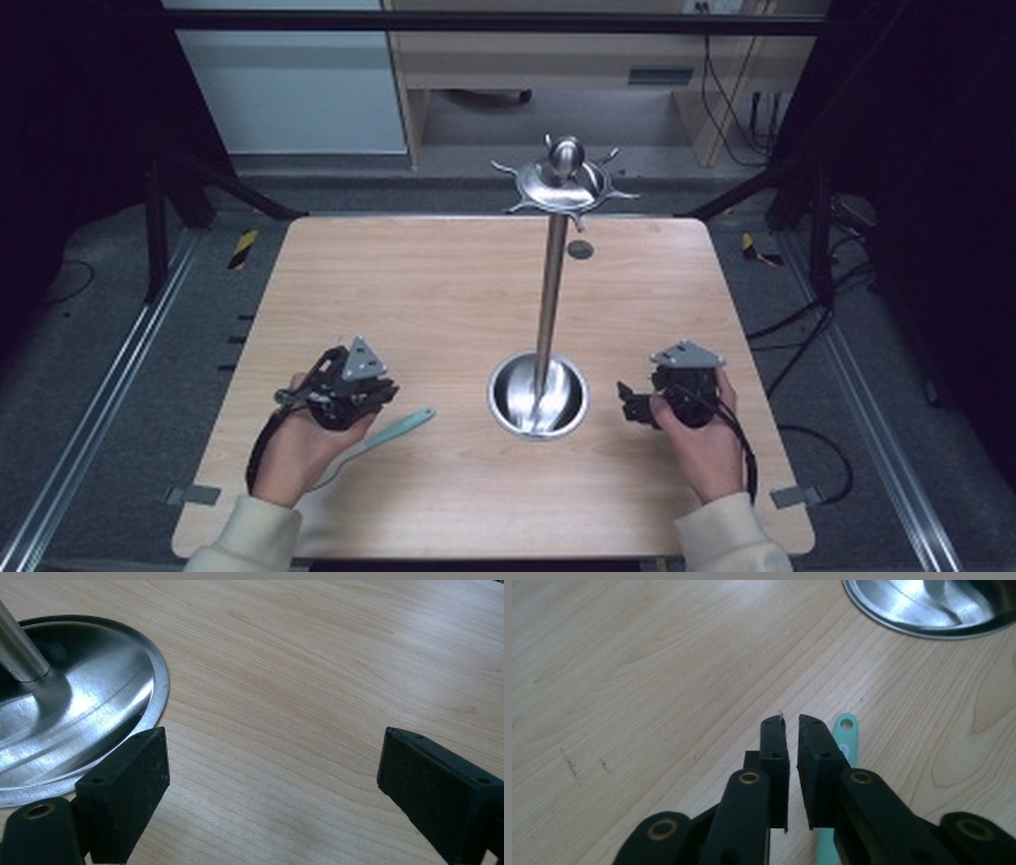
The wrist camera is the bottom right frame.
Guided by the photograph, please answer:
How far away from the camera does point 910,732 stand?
164 mm

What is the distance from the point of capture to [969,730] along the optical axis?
15.8 cm

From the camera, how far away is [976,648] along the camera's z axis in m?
0.178

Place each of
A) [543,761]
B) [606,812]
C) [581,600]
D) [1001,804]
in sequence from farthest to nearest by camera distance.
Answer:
[581,600] > [543,761] > [606,812] > [1001,804]

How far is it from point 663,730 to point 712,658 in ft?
0.228

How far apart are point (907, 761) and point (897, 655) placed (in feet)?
0.257

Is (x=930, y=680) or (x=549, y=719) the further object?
(x=549, y=719)

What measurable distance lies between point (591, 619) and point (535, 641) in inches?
2.31

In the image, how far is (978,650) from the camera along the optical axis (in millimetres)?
177

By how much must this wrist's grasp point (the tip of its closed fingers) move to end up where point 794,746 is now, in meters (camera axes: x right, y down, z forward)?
(0.010, 0.008, 0.057)

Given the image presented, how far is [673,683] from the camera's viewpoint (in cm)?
20.6

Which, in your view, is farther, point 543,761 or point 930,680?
point 543,761

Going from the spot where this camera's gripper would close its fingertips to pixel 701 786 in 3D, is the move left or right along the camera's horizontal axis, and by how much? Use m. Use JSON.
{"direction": "left", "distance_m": 0.051}

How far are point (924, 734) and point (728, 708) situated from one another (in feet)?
0.429

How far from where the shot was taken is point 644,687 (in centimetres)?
20.9

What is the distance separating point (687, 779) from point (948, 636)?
0.210m

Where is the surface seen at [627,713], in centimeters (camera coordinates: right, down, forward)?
(-10.7, -0.7, 20.2)

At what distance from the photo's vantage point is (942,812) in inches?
5.67

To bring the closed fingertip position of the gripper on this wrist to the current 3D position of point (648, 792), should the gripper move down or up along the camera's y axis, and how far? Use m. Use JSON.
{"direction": "down", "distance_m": 0.041}

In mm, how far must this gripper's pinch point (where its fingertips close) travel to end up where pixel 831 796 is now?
40

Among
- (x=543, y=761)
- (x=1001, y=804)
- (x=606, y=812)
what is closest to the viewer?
(x=1001, y=804)

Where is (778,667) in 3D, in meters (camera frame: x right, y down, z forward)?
(0.011, -0.042, 0.197)

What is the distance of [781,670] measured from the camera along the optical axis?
0.643ft

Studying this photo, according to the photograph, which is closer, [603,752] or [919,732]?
[919,732]

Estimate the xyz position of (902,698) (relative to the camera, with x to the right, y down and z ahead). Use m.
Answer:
(0.093, -0.017, 0.173)

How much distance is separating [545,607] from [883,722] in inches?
13.52

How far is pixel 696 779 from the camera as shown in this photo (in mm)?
173
